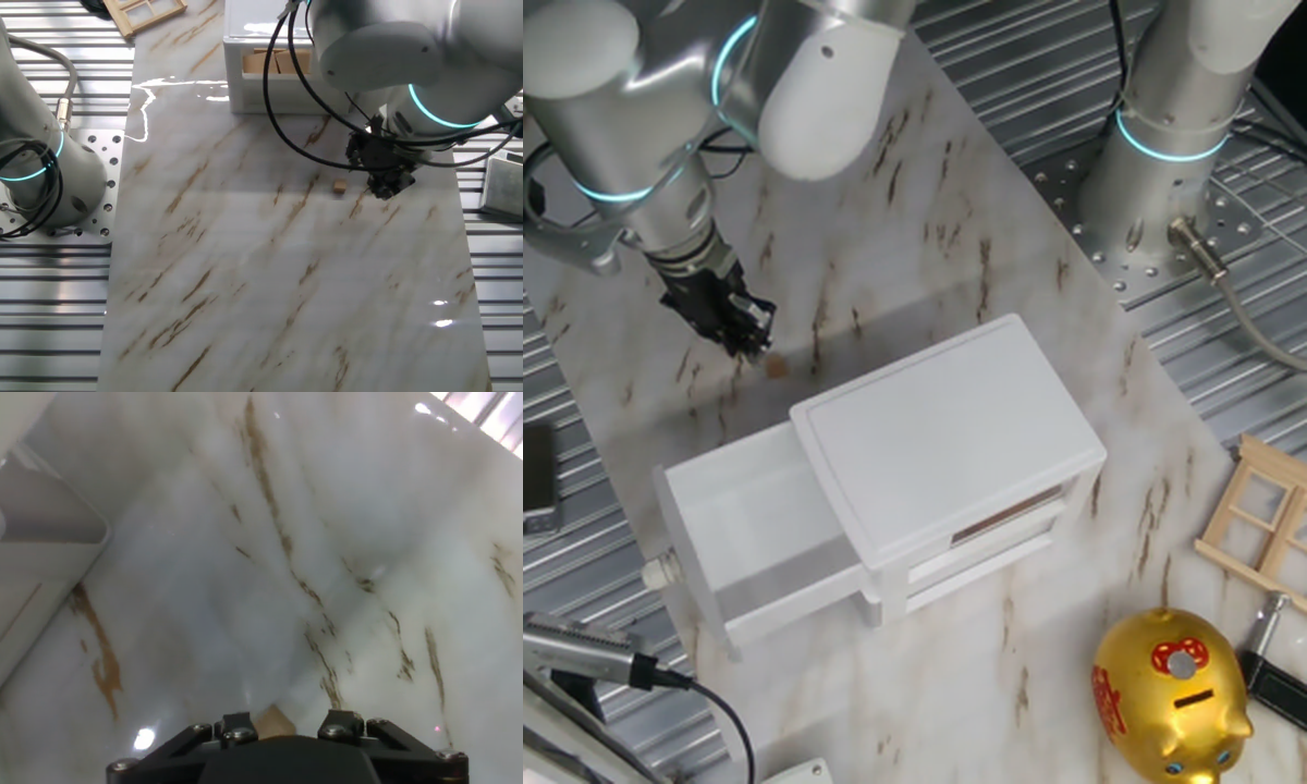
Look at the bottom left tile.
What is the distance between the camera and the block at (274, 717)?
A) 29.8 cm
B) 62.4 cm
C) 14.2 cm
A
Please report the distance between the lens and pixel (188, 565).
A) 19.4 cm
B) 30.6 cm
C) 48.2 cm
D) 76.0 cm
B
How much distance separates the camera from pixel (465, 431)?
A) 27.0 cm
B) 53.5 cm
A
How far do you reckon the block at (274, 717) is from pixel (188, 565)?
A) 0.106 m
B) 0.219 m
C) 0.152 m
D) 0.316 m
A
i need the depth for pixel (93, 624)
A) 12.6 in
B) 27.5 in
A
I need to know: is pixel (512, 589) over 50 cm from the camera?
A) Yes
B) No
B
